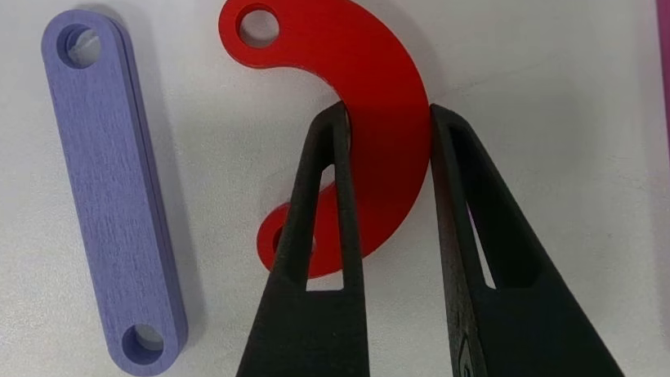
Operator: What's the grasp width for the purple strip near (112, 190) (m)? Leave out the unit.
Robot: 0.020
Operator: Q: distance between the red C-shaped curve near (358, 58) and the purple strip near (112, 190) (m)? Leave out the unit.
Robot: 0.065
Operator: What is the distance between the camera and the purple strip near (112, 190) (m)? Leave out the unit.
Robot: 0.123
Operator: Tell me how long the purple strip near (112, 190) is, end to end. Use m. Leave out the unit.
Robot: 0.088
